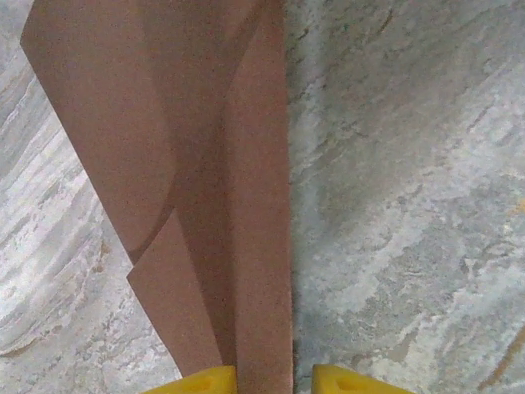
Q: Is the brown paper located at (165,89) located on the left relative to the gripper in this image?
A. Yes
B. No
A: A.
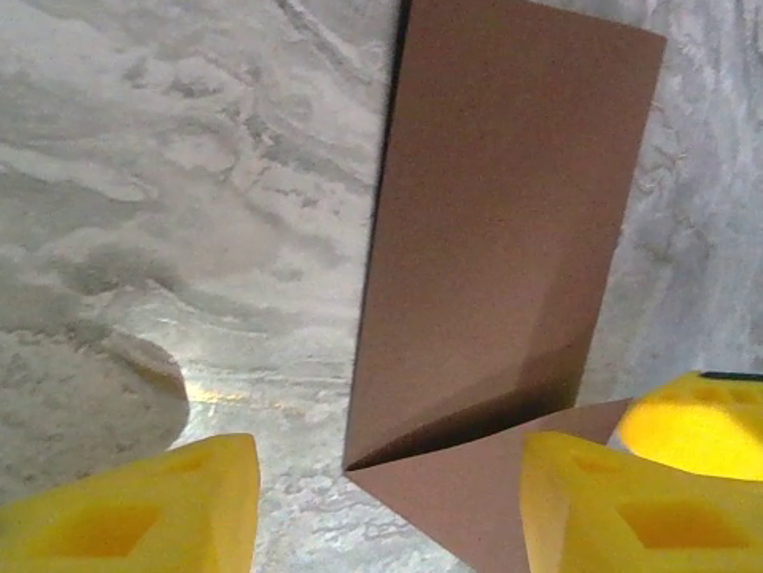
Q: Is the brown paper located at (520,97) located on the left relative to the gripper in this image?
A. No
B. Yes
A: A.
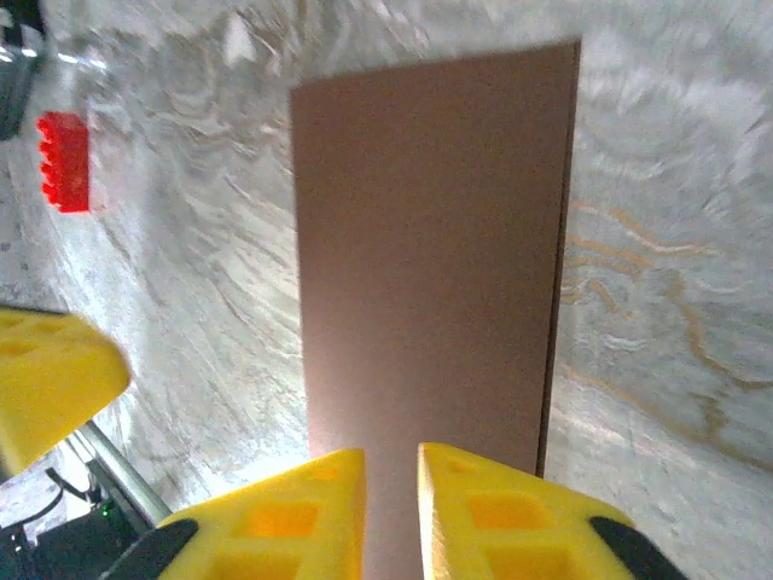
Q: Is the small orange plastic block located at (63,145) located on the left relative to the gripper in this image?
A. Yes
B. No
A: A.
